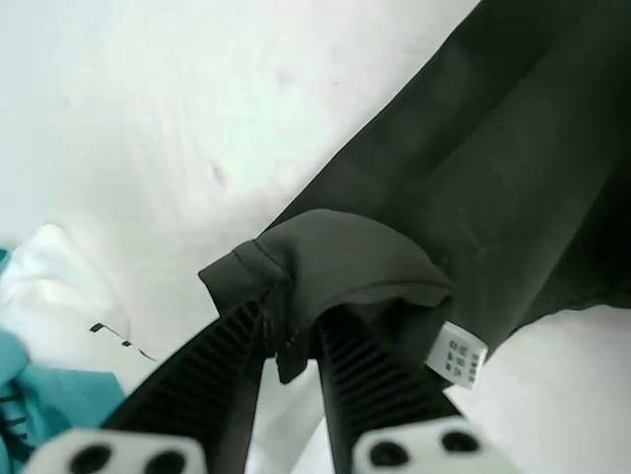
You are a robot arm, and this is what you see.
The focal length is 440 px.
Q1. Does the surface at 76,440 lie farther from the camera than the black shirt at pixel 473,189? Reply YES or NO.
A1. NO

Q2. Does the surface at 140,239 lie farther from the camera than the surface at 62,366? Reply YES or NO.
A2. YES

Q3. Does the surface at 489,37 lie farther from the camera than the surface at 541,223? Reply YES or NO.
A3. YES

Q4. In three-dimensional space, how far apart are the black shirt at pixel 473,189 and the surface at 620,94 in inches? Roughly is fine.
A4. About 2 inches, straight-line.

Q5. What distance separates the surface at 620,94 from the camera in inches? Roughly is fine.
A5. It's 5 inches away.

